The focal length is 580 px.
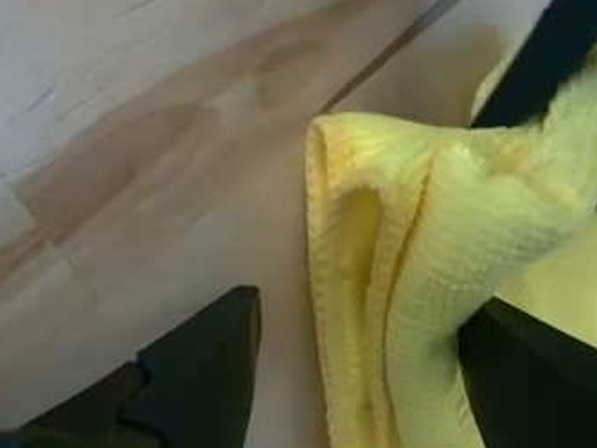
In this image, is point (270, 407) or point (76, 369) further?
point (270, 407)

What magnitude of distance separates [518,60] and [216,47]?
0.184 feet

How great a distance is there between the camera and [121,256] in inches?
3.49

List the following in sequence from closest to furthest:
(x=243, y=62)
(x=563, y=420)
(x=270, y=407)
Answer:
(x=563, y=420) → (x=243, y=62) → (x=270, y=407)

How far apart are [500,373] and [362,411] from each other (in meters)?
0.04

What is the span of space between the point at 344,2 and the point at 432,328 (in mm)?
61

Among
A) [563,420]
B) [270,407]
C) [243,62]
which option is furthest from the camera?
[270,407]

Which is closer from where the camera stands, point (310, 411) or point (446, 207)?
point (446, 207)

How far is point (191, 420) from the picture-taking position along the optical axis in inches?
2.67

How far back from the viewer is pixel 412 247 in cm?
10.2

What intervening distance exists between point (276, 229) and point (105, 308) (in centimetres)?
3.4

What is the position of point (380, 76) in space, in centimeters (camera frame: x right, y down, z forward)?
(1.6, -3.0, 11.6)

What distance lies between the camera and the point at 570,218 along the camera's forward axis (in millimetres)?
103

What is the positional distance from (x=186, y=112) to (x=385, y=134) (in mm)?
37

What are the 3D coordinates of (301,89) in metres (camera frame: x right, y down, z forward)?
(0.000, -0.024, 0.104)

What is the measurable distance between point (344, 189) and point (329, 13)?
0.105 ft

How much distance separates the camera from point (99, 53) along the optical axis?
0.261ft

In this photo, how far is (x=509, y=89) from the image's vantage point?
11.0 centimetres

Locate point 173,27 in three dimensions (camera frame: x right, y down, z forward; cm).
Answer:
(-1.8, -2.9, 8.5)

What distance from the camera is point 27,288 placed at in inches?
3.17

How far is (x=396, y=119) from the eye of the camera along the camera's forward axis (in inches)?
4.44

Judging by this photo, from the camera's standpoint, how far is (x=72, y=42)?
0.08 m

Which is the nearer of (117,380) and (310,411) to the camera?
(117,380)
